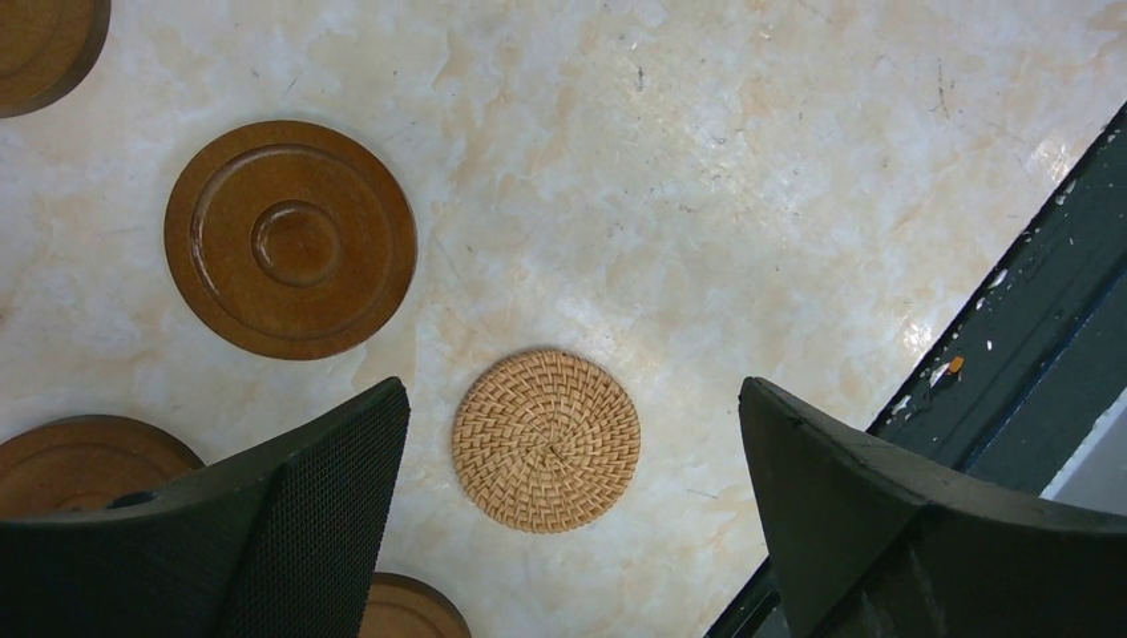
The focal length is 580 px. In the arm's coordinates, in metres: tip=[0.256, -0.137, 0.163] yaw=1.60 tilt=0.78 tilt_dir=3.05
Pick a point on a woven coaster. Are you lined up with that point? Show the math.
Woven coaster: pixel (545, 424)
Spot straight below the gripper: (538, 329)
Gap right in the picture ≈ 0.004 m
Gap up in the picture ≈ -0.050 m
Picture right, in the arm's axes = (cos(yaw), sin(yaw)) = (cos(1.60), sin(1.60)) = (-0.029, 1.000)
Picture up, in the arm's axes = (-sin(yaw), cos(yaw)) = (-1.000, -0.029)
Move = gap right × picture right + gap up × picture up = 0.004 × (-0.029, 1.000) + (-0.050) × (-1.000, -0.029) = (0.050, 0.005) m
New position = tip + move = (0.256, -0.137) + (0.050, 0.005) = (0.306, -0.132) m
Distance to move = √(0.050² + 0.005²) = 0.050 m
Lined up (within 0.02 m)? 0.050 ≥ 0.02, so no
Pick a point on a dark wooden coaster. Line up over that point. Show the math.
Dark wooden coaster: pixel (88, 459)
Spot straight below the gripper: (538, 329)
Gap right in the picture ≈ -0.210 m
Gap up in the picture ≈ -0.056 m
Picture right, in the arm's axes = (cos(yaw), sin(yaw)) = (cos(1.60), sin(1.60)) = (-0.029, 1.000)
Picture up, in the arm's axes = (-sin(yaw), cos(yaw)) = (-1.000, -0.029)
Move = gap right × picture right + gap up × picture up = -0.210 × (-0.029, 1.000) + (-0.056) × (-1.000, -0.029) = (0.062, -0.208) m
New position = tip + move = (0.256, -0.137) + (0.062, -0.208) = (0.318, -0.345) m
Distance to move = √(0.062² + (-0.208)²) = 0.217 m
Lined up before moving (within 0.02 m)? 0.217 ≥ 0.02, so no
